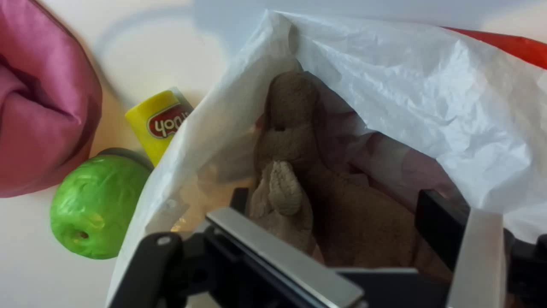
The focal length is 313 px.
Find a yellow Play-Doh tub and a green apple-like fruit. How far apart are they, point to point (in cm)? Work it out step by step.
Yellow Play-Doh tub: at (156, 124), depth: about 21.3 cm
Green apple-like fruit: at (100, 205), depth: about 22.6 cm
Offset across the image: about 7.3 cm
Depth offset = 22.6 - 21.3 = 1.3 cm
Total distance = sqrt(offset across the image^2 + depth offset^2) = sqrt(7.3^2 + 1.3^2) = 7.4 cm
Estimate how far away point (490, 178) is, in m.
0.151
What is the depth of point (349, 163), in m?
0.225
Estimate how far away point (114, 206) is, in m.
0.229
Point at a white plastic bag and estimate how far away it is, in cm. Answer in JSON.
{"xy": [406, 77], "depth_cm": 16.5}
